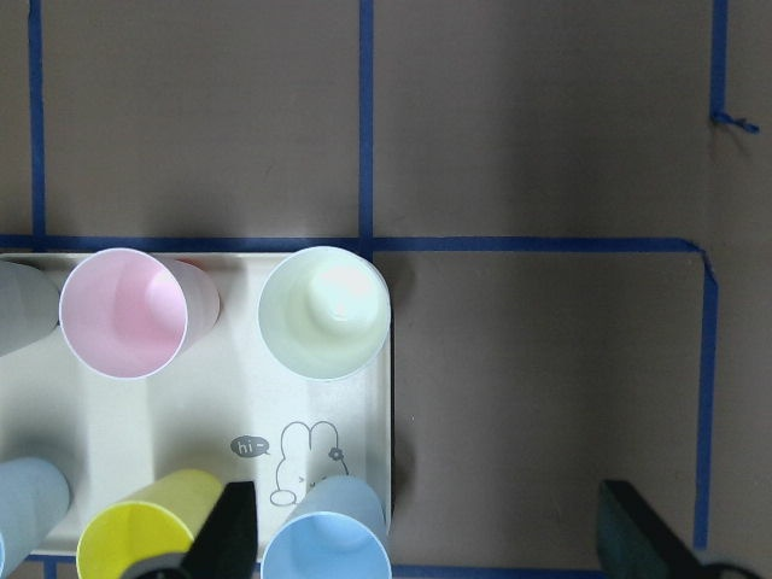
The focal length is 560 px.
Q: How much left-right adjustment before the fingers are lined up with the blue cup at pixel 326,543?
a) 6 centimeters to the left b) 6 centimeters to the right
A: a) 6 centimeters to the left
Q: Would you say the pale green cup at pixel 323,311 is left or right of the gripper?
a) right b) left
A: b) left
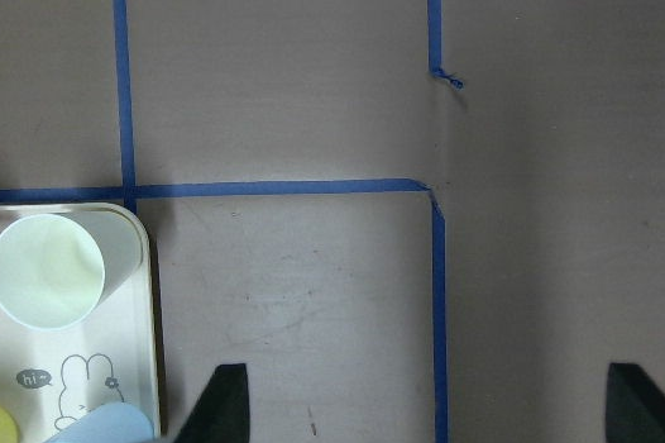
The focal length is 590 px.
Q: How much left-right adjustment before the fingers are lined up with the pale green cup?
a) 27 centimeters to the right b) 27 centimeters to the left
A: b) 27 centimeters to the left
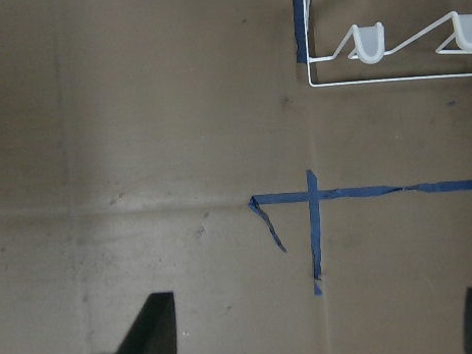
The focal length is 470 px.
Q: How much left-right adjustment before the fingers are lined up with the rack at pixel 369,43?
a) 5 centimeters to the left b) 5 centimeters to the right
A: b) 5 centimeters to the right
